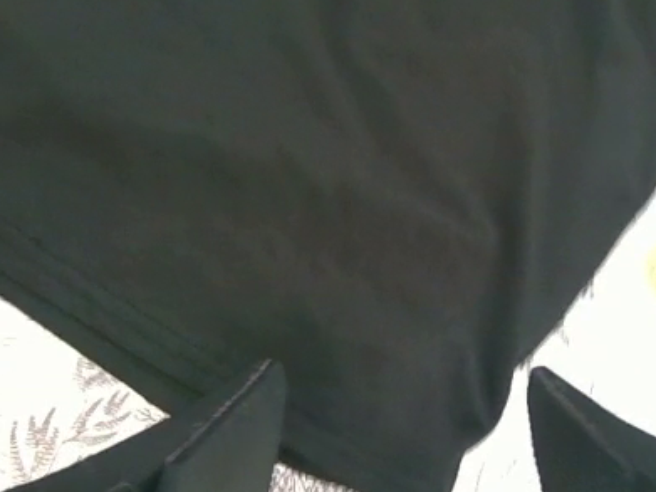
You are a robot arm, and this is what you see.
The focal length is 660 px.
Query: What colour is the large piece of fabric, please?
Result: Black or very dark grey
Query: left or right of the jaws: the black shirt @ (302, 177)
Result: left
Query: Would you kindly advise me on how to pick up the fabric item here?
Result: Gently pinch a fold or the hem of the fabric and lift slowly so it doesn't snag or bunch up.
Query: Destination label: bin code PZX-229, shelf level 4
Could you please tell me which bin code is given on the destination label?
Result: PZX-229
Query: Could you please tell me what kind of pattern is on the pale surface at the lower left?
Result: Brown leafy, fern-like sprigs
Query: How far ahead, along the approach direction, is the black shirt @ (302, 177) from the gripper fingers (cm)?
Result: 11.0cm
